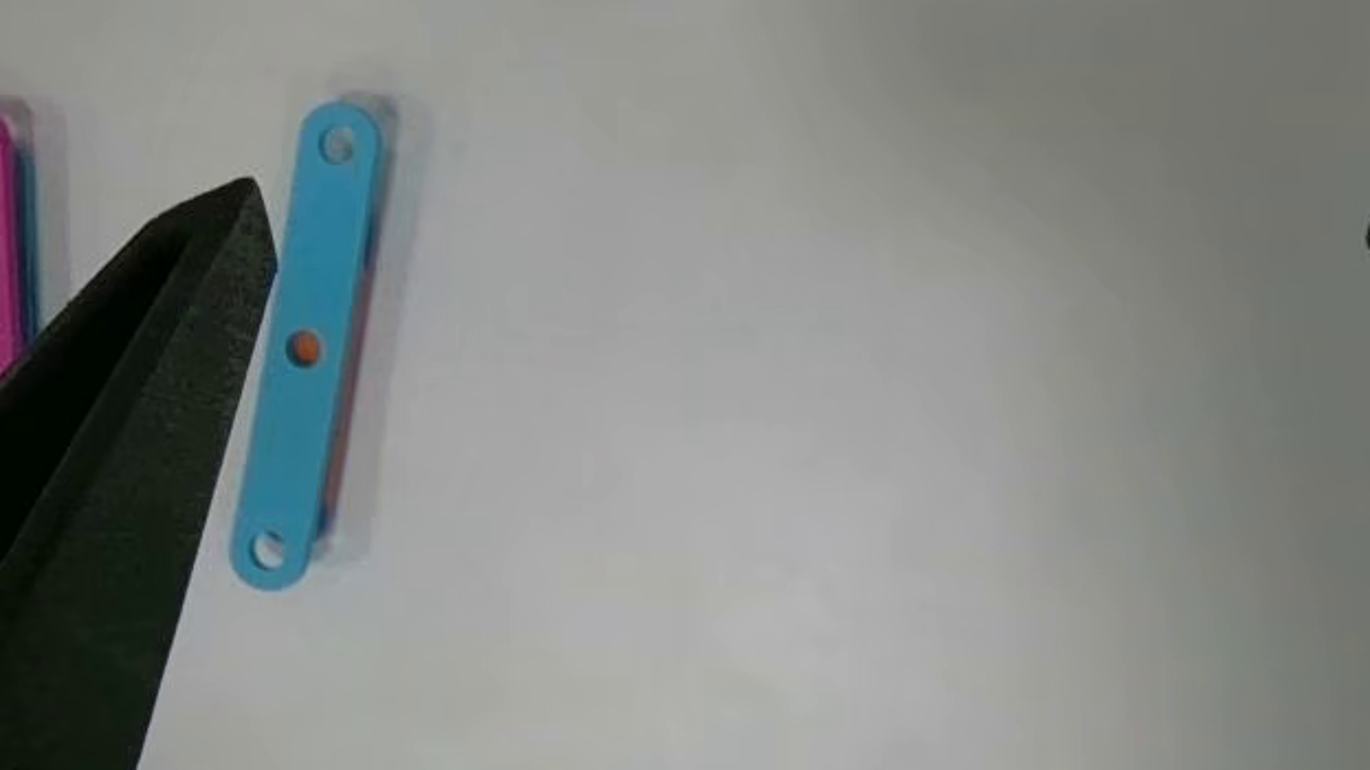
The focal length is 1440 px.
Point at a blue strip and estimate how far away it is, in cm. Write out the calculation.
Pixel: (337, 157)
Opposite edges: (270, 587), (351, 103)
Size in pixels = sqrt((351 - 270)^2 + (587 - 103)^2) = 491 px
Actual size ≈ 11.9 cm
Depth = focal length * actual size / size in pixels = 1440 * 11.9 / 491 = 34.9 cm
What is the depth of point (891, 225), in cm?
33.2
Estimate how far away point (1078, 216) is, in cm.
32.4
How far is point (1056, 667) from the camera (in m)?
0.327
